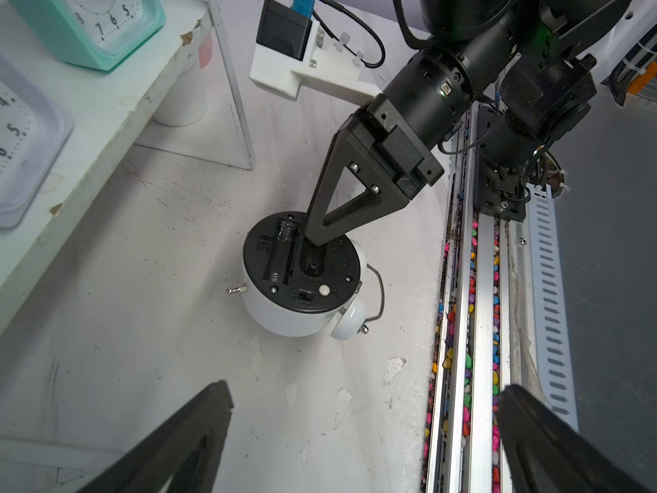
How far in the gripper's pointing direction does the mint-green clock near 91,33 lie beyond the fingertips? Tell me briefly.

Close to 11.8 cm.

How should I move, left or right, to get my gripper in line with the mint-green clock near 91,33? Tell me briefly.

Should be left.

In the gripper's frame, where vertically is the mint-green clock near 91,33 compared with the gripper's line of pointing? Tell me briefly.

Offset is 11.5 cm up.

